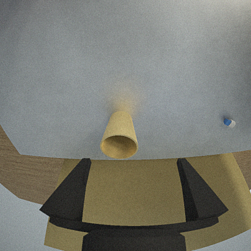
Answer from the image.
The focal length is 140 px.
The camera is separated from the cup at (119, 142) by 307 mm.
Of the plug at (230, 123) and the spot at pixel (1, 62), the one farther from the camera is the plug at (230, 123).
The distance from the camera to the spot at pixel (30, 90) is 270 mm.
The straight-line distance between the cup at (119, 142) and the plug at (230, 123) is 288 mm.
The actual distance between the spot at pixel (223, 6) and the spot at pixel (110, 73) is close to 253 mm.
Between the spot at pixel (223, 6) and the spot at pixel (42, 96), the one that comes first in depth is the spot at pixel (223, 6).
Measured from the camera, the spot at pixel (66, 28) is 193 mm away.
